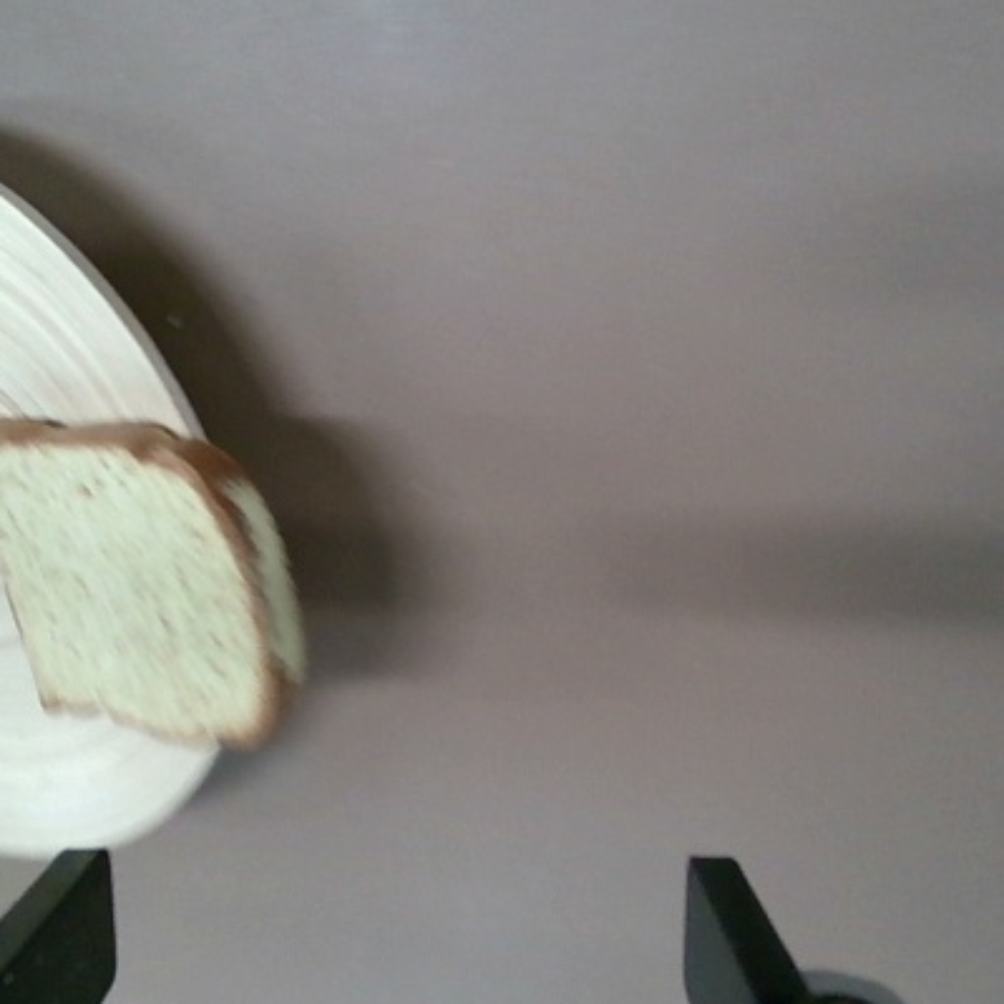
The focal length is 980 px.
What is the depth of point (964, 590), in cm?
29.7
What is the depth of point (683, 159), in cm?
27.3
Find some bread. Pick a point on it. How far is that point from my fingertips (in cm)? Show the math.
Where the fingertips would meet: at (407, 876), depth ≈ 16.4 cm
Bread: at (132, 537), depth ≈ 31.3 cm
Forward = object depth - fingertip depth = 31.3 - 16.4 = 14.9 cm
Right of the fingertips ≈ -9.8 cm
Down from the fingertips ≈ -5.5 cm
Distance = √(forward² + right² + down²) = √(14.9² + (-9.8)² + (-5.5)²) = 18.7 cm
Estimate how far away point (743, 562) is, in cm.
31.6
